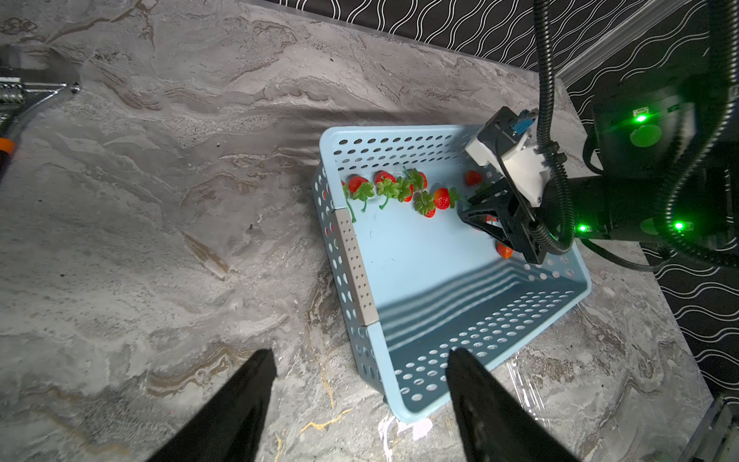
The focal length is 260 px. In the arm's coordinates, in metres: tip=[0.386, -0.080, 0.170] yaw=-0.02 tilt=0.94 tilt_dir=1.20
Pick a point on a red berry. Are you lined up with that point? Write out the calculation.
Red berry: pixel (442, 203)
Going straight down, the gripper lands at: (289, 347)
Gap right in the picture ≈ 0.181 m
Gap up in the picture ≈ 0.161 m
Picture right, in the arm's axes = (cos(yaw), sin(yaw)) = (cos(-0.02), sin(-0.02)) = (1.000, -0.020)
Picture up, in the arm's axes = (-sin(yaw), cos(yaw)) = (0.020, 1.000)
Move = gap right × picture right + gap up × picture up = 0.181 × (1.000, -0.020) + 0.161 × (0.020, 1.000) = (0.184, 0.157) m
Target = tip + move = (0.386, -0.080) + (0.184, 0.157) = (0.570, 0.077) m
Length of the move = √(0.184² + 0.157²) = 0.242 m
Lined up (within 0.02 m)? 0.242 ≥ 0.02, so no
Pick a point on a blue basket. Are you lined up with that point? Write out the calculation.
Blue basket: pixel (432, 294)
Going straight down, the gripper lands at: (289, 347)
Gap right in the picture ≈ 0.161 m
Gap up in the picture ≈ 0.050 m
Picture right, in the arm's axes = (cos(yaw), sin(yaw)) = (cos(-0.02), sin(-0.02)) = (1.000, -0.020)
Picture up, in the arm's axes = (-sin(yaw), cos(yaw)) = (0.020, 1.000)
Move = gap right × picture right + gap up × picture up = 0.161 × (1.000, -0.020) + 0.050 × (0.020, 1.000) = (0.162, 0.047) m
Target = tip + move = (0.386, -0.080) + (0.162, 0.047) = (0.548, -0.033) m
Length of the move = √(0.162² + 0.047²) = 0.169 m
Lined up (within 0.02 m)? 0.169 ≥ 0.02, so no
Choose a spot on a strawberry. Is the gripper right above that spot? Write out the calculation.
Strawberry: pixel (473, 177)
Going straight down, the gripper lands at: (289, 347)
Gap right in the picture ≈ 0.246 m
Gap up in the picture ≈ 0.213 m
Picture right, in the arm's axes = (cos(yaw), sin(yaw)) = (cos(-0.02), sin(-0.02)) = (1.000, -0.020)
Picture up, in the arm's axes = (-sin(yaw), cos(yaw)) = (0.020, 1.000)
Move = gap right × picture right + gap up × picture up = 0.246 × (1.000, -0.020) + 0.213 × (0.020, 1.000) = (0.250, 0.208) m
Target = tip + move = (0.386, -0.080) + (0.250, 0.208) = (0.636, 0.128) m
Length of the move = √(0.250² + 0.208²) = 0.325 m
Lined up (within 0.02 m)? 0.325 ≥ 0.02, so no
